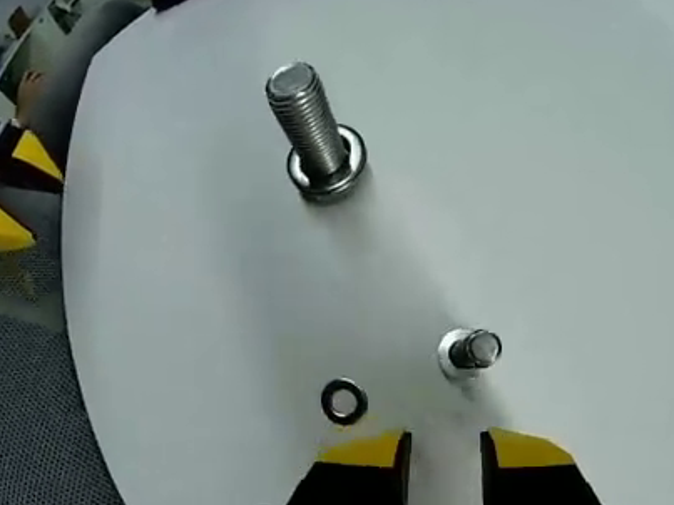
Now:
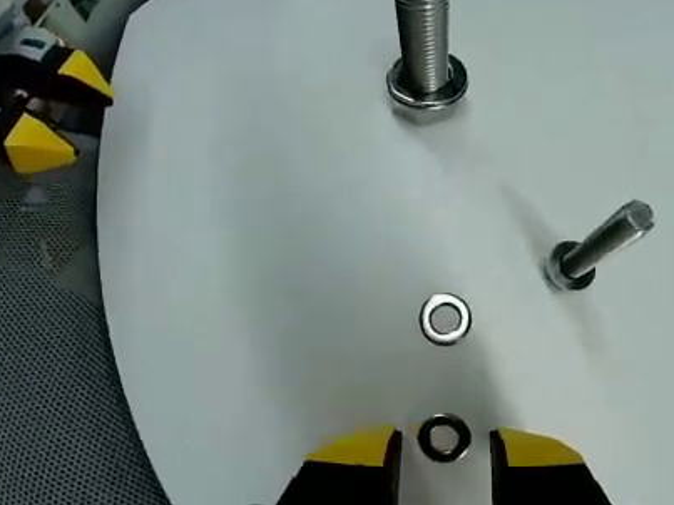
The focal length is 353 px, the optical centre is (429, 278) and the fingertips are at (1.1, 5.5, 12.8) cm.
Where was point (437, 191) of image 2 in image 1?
[343, 270]
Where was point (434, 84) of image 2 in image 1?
[330, 166]
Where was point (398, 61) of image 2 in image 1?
[292, 149]
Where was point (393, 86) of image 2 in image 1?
[293, 170]
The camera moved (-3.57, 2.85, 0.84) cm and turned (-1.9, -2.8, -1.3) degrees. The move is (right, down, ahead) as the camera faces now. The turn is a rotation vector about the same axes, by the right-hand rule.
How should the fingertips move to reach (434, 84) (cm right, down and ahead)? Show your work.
In image 1: (330, 166)
Lens distortion: large, but it has little effect on this depth
Corrected for the turn = (330, 166) rotated by (1.9, 2.8, 1.3) degrees = (350, 152)
Shift in x = 350 - 434 = -84 px
Pixels from centre = 350 - 429 = -79 px
Depth = (focal length * move right - pixels from centre * move ahead) / shift = (353 * (-3.57) - (-79) * 0.84) / (-84) = (-1260.21 - (-66.36)) / (-84) = -1193.85 / (-84) = 14.2 cm
Right of the camera ≈ 0.2 cm
Down from the camera ≈ -8.8 cm
From the fingertips = (right, down, depth) - fingertips = (0.2, -8.8, 14.2) - (1.1, 5.5, 12.8) = (-0.9, -14.3, 1.4) cm
Between the fingers? no
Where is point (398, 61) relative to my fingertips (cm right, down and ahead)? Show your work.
In image 1: (292, 149)
Lens distortion: too large to triangulate
Depth ≈ 13.9 cm
Right of the camera ≈ -1.4 cm
Down from the camera ≈ -10.0 cm
From the fingertips = (right, down, depth) - fingertips = (-1.4, -10.0, 13.9) - (1.1, 5.5, 12.8) = (-2.5, -15.5, 1.1) cm
Between the fingers? no
